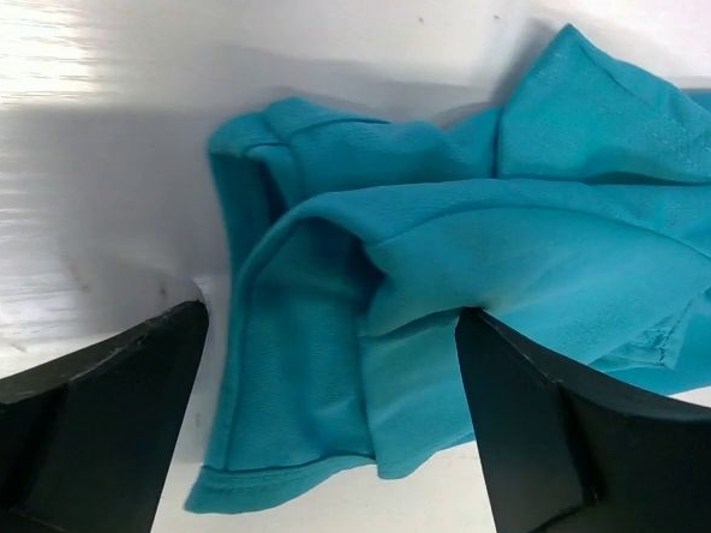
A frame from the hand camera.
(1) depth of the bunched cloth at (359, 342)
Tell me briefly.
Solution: Maybe 14.5cm.
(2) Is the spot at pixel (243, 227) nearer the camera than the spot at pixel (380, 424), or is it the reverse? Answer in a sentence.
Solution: The spot at pixel (243, 227) sits closer.
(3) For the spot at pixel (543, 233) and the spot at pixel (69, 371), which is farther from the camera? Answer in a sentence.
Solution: I'd go with the spot at pixel (543, 233).
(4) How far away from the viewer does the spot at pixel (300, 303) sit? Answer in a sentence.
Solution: The depth is 13.7cm.
